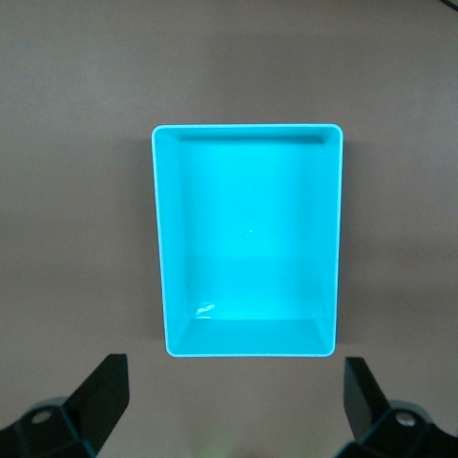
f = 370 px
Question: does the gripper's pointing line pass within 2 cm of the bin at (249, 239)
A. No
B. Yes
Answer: B. Yes

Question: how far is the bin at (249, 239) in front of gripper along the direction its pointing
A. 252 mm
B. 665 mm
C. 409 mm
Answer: C. 409 mm

